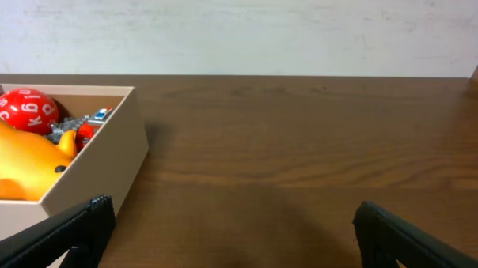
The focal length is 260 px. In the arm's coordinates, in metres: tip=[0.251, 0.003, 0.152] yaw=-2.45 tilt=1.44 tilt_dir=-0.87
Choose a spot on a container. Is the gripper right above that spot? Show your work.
Container: at (111, 161)
Spot straight below the gripper: below the picture
Offset right in the picture ≈ -0.136 m
Offset up in the picture ≈ 0.151 m
Picture right, in the arm's axes = (cos(yaw), sin(yaw)) = (cos(-2.45), sin(-2.45)) = (-0.770, -0.638)
Picture up, in the arm's axes = (-sin(yaw), cos(yaw)) = (0.638, -0.770)
Move = offset right · picture right + offset up · picture up = -0.136 · (-0.770, -0.638) + 0.151 · (0.638, -0.770) = (0.201, -0.030) m
New position = tip + move = (0.251, 0.003) + (0.201, -0.030) = (0.452, -0.027) m
Length of the move = √(0.201² + (-0.030)²) = 0.203 m
Lined up (within 0.02 m)? 0.203 ≥ 0.02, so no
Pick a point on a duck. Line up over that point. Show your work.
Duck: at (13, 161)
Spot straight below the gripper: below the picture
Offset right in the picture ≈ -0.213 m
Offset up in the picture ≈ 0.122 m
Picture right, in the arm's axes = (cos(yaw), sin(yaw)) = (cos(-2.45), sin(-2.45)) = (-0.770, -0.638)
Picture up, in the arm's axes = (-sin(yaw), cos(yaw)) = (0.638, -0.770)
Move = offset right · picture right + offset up · picture up = -0.213 · (-0.770, -0.638) + 0.122 · (0.638, -0.770) = (0.242, 0.042) m
New position = tip + move = (0.251, 0.003) + (0.242, 0.042) = (0.493, 0.045) m
Length of the move = √(0.242² + 0.042²) = 0.246 m
Lined up to begin with (within 0.02 m)? 0.246 ≥ 0.02, so no
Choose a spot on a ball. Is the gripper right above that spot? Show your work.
Ball: at (24, 111)
Spot straight below the gripper: below the picture
Offset right in the picture ≈ -0.250 m
Offset up in the picture ≈ 0.199 m
Picture right, in the arm's axes = (cos(yaw), sin(yaw)) = (cos(-2.45), sin(-2.45)) = (-0.770, -0.638)
Picture up, in the arm's axes = (-sin(yaw), cos(yaw)) = (0.638, -0.770)
Move = offset right · picture right + offset up · picture up = -0.250 · (-0.770, -0.638) + 0.199 · (0.638, -0.770) = (0.319, 0.006) m
New position = tip + move = (0.251, 0.003) + (0.319, 0.006) = (0.570, 0.009) m
Length of the move = √(0.319² + 0.006²) = 0.319 m
Lined up (within 0.02 m)? 0.319 ≥ 0.02, so no
